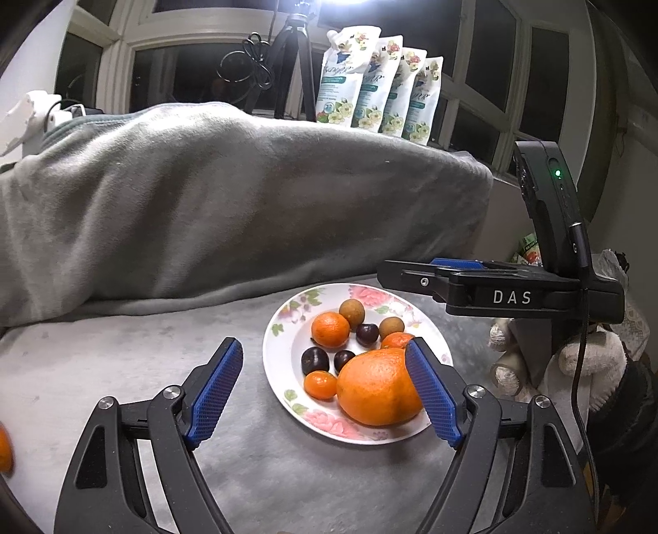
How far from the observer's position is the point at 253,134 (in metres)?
0.197

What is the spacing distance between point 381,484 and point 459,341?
203mm

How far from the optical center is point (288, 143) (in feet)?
0.704

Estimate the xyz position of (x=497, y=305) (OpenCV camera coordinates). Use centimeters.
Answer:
(7.9, 1.5, 9.5)

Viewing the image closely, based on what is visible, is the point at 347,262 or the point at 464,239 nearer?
the point at 347,262

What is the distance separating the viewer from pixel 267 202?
235 millimetres

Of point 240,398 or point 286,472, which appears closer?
point 286,472

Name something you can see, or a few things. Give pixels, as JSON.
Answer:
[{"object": "black tripod", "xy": [289, 54]}]

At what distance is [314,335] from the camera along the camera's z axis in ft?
0.766

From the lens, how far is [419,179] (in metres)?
0.307

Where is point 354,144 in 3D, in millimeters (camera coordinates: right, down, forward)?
(32, -139, 246)

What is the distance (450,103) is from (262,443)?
1.589m

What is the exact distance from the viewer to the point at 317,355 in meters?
0.211

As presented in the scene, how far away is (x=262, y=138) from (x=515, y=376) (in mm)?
277

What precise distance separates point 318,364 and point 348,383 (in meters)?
0.046

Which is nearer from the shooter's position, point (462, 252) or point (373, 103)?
point (373, 103)

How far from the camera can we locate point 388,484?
0.451 feet

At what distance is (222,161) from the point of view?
0.655 ft
